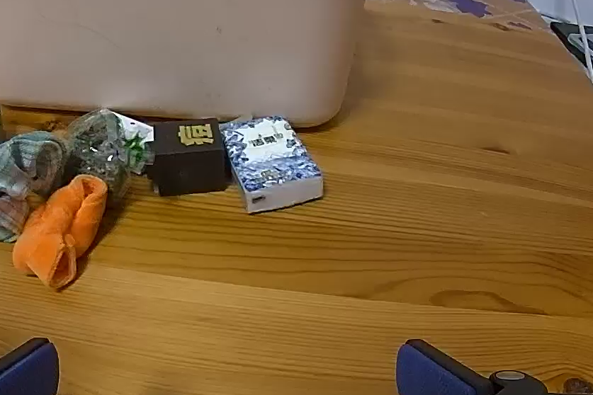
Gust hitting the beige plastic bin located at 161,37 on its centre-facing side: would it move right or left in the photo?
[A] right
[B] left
[B] left
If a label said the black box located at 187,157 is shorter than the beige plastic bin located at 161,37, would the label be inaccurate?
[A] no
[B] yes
[A] no
